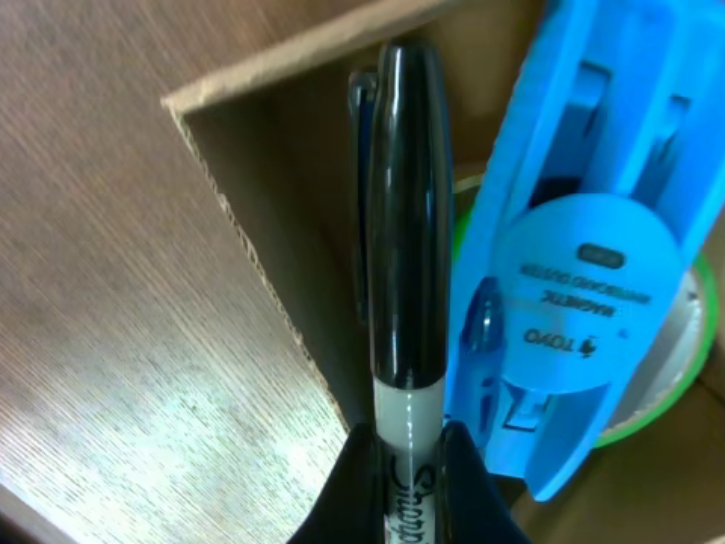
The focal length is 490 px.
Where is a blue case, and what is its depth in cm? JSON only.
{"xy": [633, 118], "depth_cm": 11.4}
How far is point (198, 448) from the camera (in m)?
0.250
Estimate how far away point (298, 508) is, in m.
0.274
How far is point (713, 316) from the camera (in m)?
0.167
